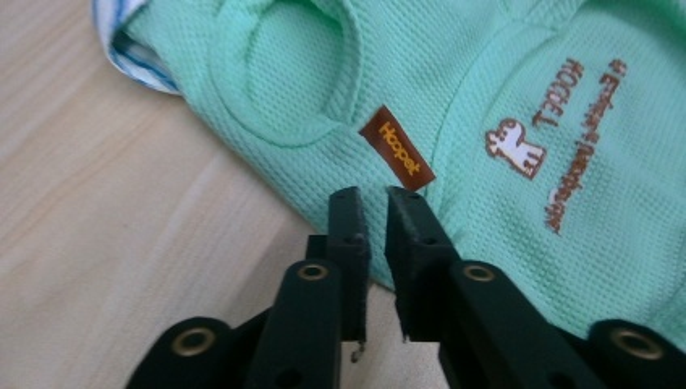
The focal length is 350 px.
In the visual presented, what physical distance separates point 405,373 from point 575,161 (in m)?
0.102

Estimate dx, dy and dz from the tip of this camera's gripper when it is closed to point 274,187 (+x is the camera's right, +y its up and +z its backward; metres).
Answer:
(-0.033, 0.010, -0.007)

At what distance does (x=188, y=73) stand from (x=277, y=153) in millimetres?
52

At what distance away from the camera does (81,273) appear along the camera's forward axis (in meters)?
0.113

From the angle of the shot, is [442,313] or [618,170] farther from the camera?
[618,170]

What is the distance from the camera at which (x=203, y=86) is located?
0.126 meters

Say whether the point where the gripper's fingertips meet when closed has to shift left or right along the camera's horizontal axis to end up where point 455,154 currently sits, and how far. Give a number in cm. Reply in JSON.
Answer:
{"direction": "right", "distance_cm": 2.8}

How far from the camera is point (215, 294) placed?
4.51 inches

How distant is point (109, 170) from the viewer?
4.91 inches

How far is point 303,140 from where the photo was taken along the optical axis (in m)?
0.106

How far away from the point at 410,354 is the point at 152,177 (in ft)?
0.353

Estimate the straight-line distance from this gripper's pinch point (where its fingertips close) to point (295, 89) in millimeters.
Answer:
51

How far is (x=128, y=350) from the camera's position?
10.7 centimetres

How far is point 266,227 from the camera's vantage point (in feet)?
0.404

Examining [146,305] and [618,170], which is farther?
[618,170]

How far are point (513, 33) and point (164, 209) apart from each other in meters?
0.158

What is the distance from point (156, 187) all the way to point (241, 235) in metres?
0.036

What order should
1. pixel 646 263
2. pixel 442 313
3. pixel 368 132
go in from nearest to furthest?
pixel 442 313
pixel 368 132
pixel 646 263

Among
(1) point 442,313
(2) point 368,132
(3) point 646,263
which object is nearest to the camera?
(1) point 442,313

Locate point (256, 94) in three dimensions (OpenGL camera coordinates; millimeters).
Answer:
(-29, 34, -118)

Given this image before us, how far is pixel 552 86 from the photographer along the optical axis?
0.471 ft

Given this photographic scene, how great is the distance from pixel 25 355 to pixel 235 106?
0.319 feet

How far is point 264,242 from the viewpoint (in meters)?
0.121

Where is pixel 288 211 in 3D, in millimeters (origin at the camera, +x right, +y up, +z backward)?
(-19, -6, -126)

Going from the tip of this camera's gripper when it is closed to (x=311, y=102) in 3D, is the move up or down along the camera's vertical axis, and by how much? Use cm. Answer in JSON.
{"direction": "up", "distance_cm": 3.8}

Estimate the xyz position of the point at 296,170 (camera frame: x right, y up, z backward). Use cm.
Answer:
(-1.4, 0.7, -10.3)

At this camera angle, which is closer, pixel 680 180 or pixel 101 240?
pixel 101 240
